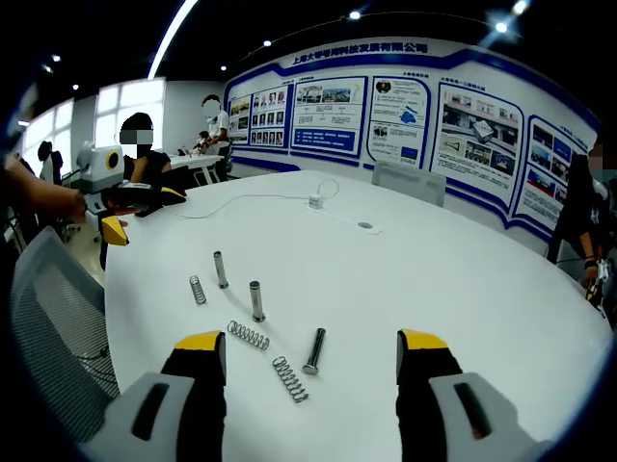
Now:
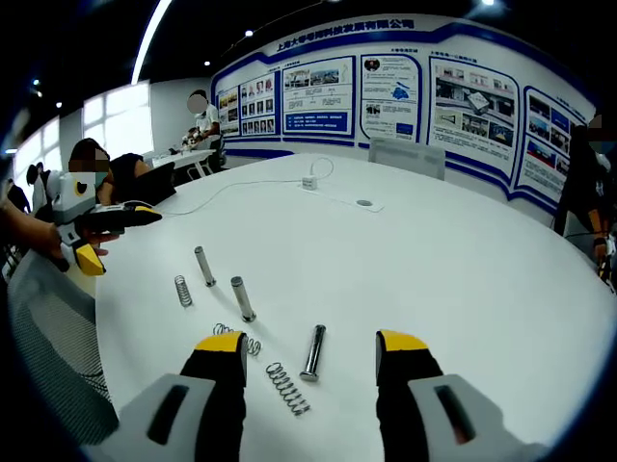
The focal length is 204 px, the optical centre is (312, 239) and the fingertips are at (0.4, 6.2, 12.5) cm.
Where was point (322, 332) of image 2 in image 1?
[322, 334]
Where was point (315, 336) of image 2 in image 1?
[316, 337]
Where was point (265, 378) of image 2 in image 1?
[271, 370]
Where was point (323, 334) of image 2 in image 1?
[323, 336]
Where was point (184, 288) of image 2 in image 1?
[199, 287]
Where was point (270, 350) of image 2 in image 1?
[276, 347]
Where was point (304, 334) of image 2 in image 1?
[306, 335]
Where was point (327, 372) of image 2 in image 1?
[325, 368]
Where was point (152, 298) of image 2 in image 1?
[167, 294]
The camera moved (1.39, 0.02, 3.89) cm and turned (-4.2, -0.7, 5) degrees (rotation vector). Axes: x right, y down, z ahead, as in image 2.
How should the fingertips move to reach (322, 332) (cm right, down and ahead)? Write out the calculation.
In image 1: (322, 334)
Lens distortion: too large to triangulate
Depth by eye ≈ 18.2 cm
Right of the camera ≈ 1.0 cm
Down from the camera ≈ 9.0 cm
From the fingertips = (right, down, depth) − fingertips = (1.0, 9.0, 18.2) − (0.4, 6.2, 12.5) = (0.6, 2.8, 5.7) cm
Between the fingers? no
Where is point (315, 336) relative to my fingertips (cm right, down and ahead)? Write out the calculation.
In image 1: (316, 337)
Lens distortion: too large to triangulate
Depth by eye ≈ 17.8 cm
Right of the camera ≈ 0.3 cm
Down from the camera ≈ 9.2 cm
From the fingertips = (right, down, depth) − fingertips = (0.3, 9.2, 17.8) − (0.4, 6.2, 12.5) = (-0.1, 3.0, 5.3) cm
Between the fingers? no
